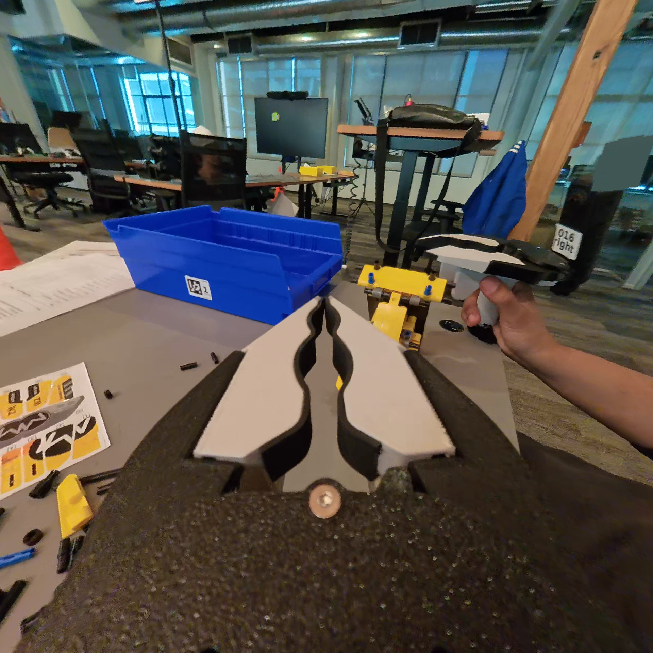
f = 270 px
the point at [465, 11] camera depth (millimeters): 4199
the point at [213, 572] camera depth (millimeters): 43
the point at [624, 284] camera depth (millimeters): 2827
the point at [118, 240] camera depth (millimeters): 388
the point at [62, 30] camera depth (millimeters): 4532
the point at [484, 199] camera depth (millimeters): 1566
